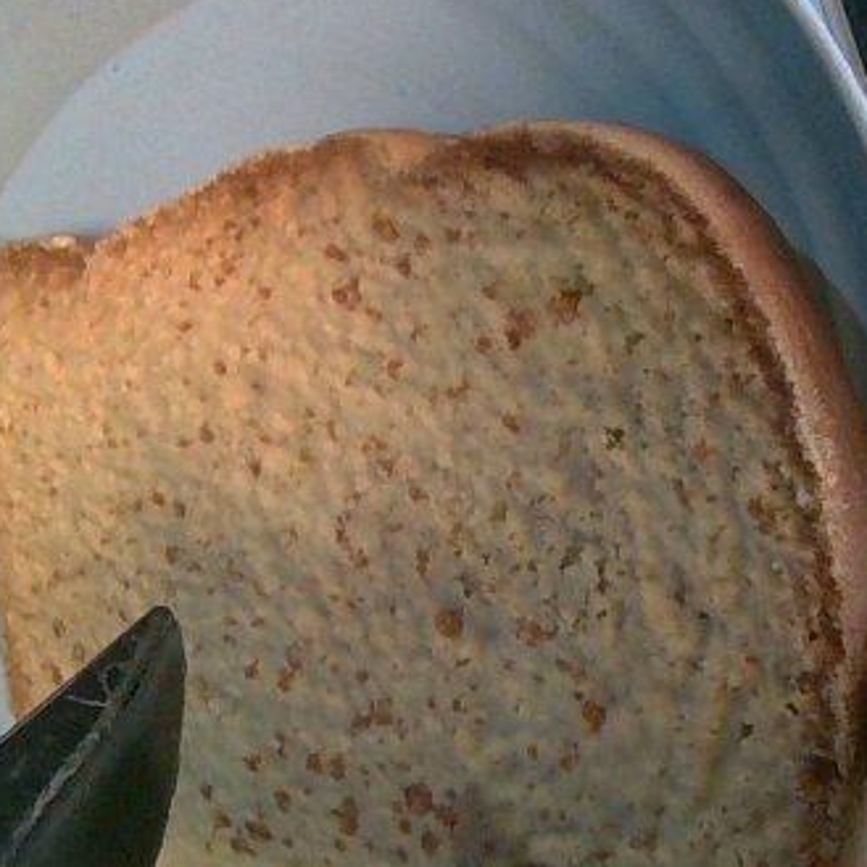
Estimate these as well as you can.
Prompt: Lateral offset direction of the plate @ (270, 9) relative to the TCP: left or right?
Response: left

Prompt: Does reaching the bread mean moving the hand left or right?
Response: left

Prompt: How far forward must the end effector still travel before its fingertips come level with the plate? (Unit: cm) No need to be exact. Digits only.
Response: 9

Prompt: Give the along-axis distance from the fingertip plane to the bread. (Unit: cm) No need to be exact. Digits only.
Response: 2

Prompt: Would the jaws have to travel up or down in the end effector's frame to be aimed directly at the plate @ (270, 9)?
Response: up

